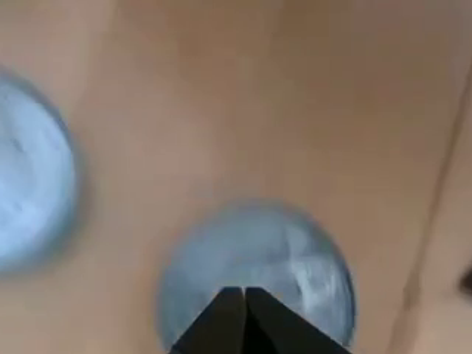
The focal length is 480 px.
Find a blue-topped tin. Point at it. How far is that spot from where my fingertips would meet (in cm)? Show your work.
Where the fingertips would meet: at (237, 316), depth ≈ 11.0 cm
Blue-topped tin: at (255, 275), depth ≈ 22.8 cm
Ahead = object depth − fingertip depth = 22.8 − 11.0 = 11.8 cm
Right of the fingertips ≈ 2.0 cm
Down from the fingertips ≈ 0.1 cm
Total distance = √(ahead² + right² + down²) = √(11.8² + 2.0² + 0.1²) = 12.0 cm
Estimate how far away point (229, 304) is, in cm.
9.6
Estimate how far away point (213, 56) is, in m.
0.241
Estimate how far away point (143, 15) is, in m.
0.239
